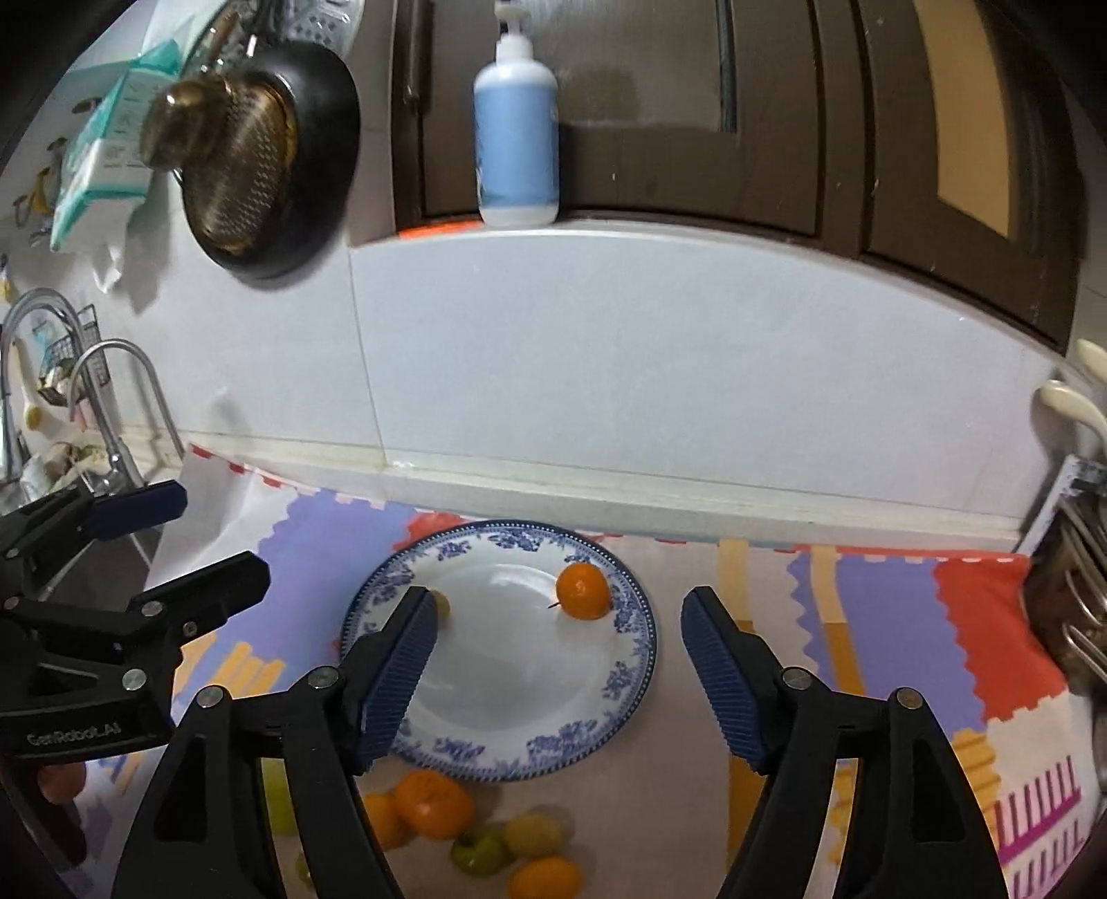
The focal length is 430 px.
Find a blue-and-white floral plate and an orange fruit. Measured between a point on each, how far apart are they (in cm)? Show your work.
Blue-and-white floral plate: pixel (524, 688), depth ≈ 24.8 cm
Orange fruit: pixel (582, 585), depth ≈ 28.0 cm
Offset in the image plane ≈ 7.3 cm
Depth offset = 28.0 − 24.8 = 3.2 cm
Total distance = √(offset in the image plane² + depth offset²) = √(7.3² + 3.2²) = 8.0 cm
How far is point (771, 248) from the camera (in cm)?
23.9
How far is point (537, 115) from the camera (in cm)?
21.0
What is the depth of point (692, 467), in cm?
33.0
